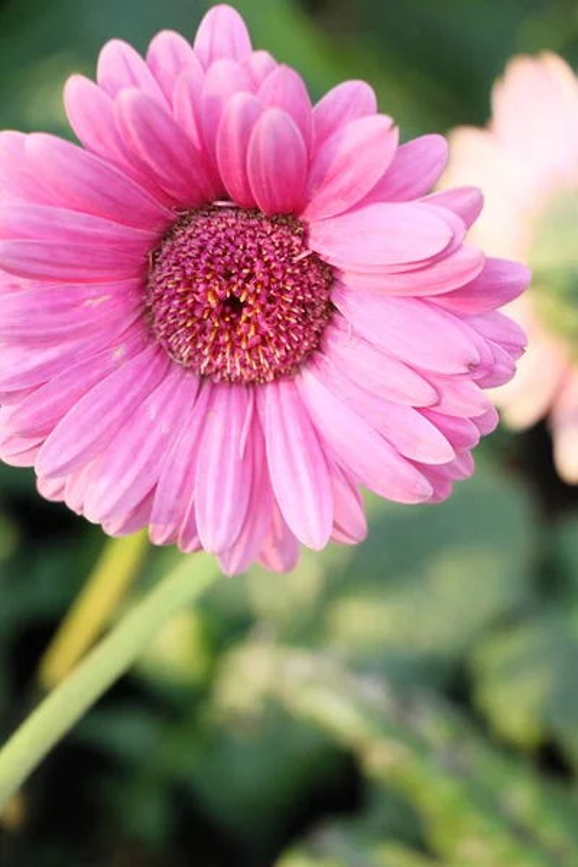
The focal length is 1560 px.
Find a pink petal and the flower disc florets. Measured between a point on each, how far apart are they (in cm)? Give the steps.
Pink petal: at (223, 470), depth ≈ 25.6 cm
Flower disc florets: at (237, 295), depth ≈ 27.7 cm
Offset across the image ≈ 3.1 cm
Depth offset = 27.7 - 25.6 = 2.1 cm
Straight-line distance = √(offset across the image² + depth offset²) = √(3.1² + 2.1²) = 3.7 cm
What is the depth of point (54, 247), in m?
0.233
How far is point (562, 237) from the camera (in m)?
0.323
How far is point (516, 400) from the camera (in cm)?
32.8
